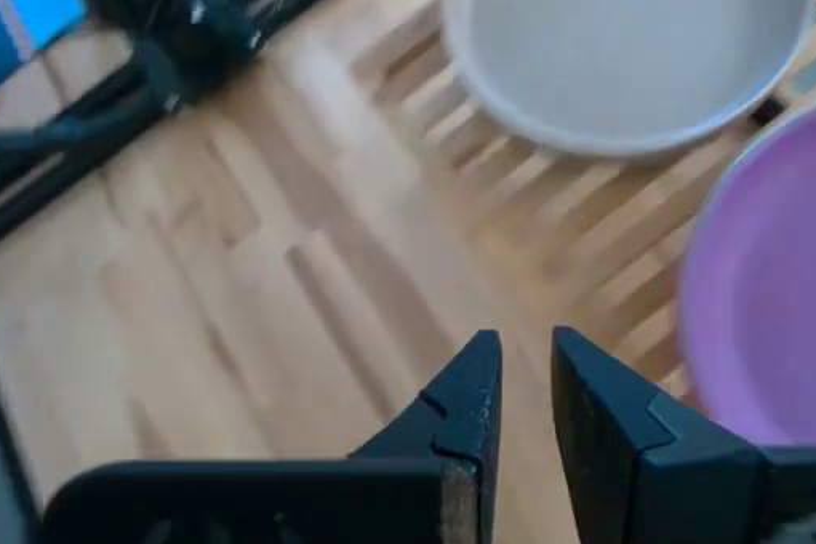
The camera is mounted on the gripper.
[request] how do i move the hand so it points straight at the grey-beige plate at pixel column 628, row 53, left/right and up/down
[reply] 2.8 inches right; 2.5 inches up.
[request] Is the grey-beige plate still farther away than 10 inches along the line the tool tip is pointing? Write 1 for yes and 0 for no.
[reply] 0
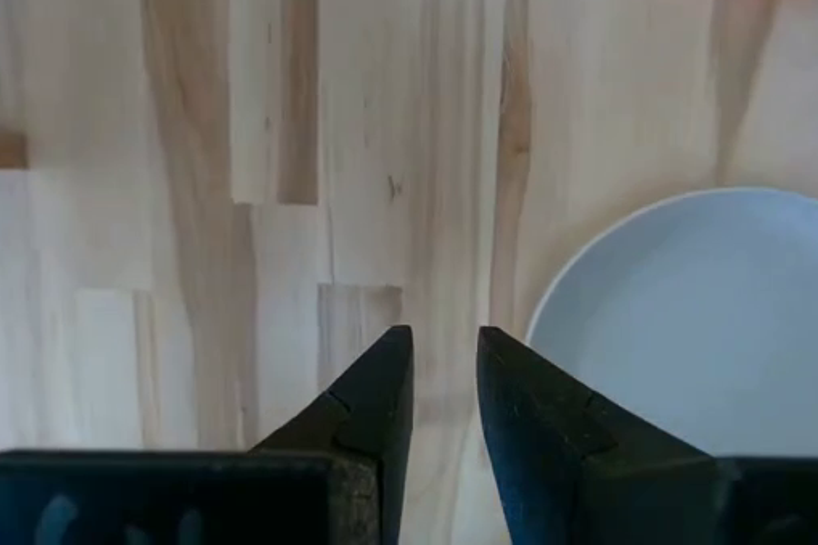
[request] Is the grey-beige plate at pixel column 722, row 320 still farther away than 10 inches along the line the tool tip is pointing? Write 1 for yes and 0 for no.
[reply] 0
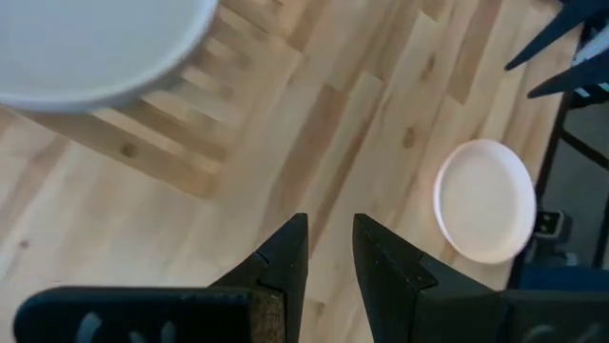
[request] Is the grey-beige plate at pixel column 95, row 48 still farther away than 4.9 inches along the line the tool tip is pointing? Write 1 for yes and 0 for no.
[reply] 0
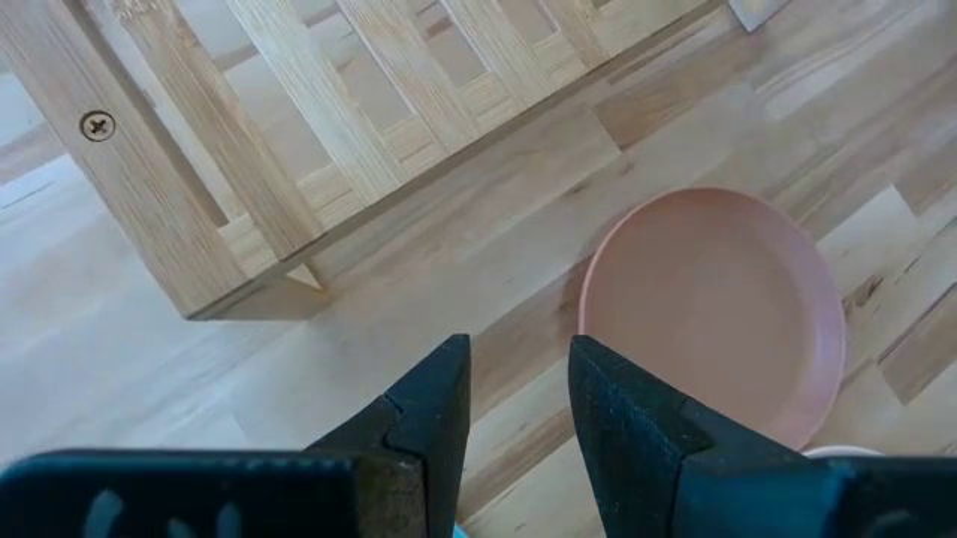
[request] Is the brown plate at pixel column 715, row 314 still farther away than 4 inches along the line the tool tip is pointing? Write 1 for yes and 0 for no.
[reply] 1
